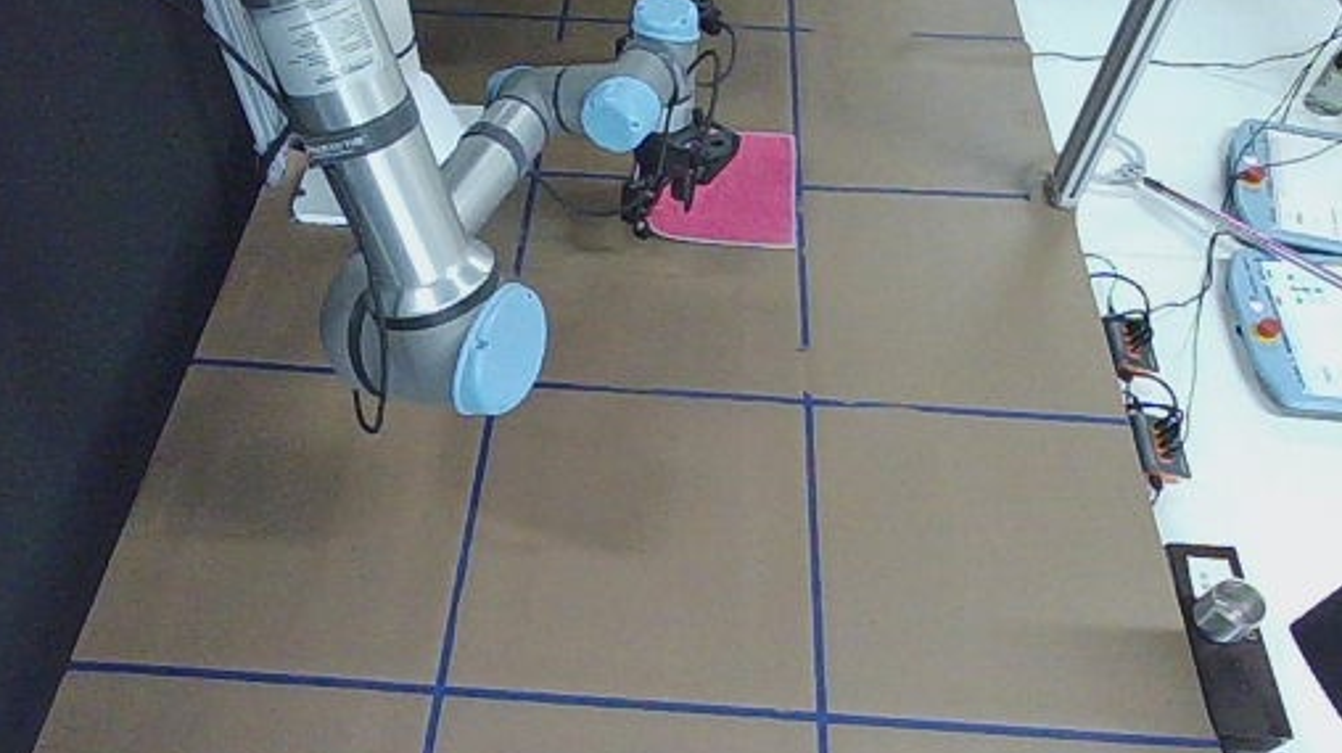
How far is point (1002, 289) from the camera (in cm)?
134.6
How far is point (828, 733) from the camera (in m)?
0.997
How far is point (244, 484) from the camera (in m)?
1.162
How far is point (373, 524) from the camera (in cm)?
113.2
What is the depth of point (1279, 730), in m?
1.045
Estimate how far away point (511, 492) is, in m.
1.157
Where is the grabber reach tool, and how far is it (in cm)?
(1118, 162), 163.1 cm
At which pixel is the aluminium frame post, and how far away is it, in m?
(1113, 88), 1.265 m
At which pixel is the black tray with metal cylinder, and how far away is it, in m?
(1240, 677), 1.066 m
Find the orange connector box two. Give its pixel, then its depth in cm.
(1155, 426), 129.3 cm
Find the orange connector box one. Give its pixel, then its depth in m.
(1131, 339), 1.372 m
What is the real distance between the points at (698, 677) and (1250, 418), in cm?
89.9
